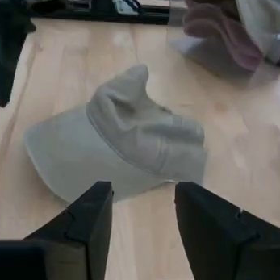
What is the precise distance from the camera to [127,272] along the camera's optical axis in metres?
0.218

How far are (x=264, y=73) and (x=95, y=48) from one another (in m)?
0.309

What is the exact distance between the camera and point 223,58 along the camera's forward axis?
1.614 feet

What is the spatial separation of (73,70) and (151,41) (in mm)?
200

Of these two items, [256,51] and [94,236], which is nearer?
[94,236]

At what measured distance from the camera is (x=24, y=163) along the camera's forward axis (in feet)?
0.925

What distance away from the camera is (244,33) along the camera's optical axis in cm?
43.7

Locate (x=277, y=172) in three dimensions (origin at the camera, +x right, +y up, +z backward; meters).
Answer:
(0.166, -0.040, -0.330)

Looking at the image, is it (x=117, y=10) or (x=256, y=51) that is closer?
(x=256, y=51)

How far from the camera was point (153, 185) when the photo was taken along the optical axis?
11.28 inches

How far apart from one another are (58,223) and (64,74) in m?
0.389

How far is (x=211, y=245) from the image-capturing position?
0.246ft

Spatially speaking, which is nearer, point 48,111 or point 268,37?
point 48,111

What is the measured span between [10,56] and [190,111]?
10.55 inches

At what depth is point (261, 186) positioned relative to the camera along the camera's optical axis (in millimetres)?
310

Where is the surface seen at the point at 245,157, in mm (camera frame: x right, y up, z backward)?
(132, -23, -341)

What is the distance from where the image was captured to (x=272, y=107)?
0.434 m

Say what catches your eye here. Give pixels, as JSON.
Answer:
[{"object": "hat", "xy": [121, 147]}]
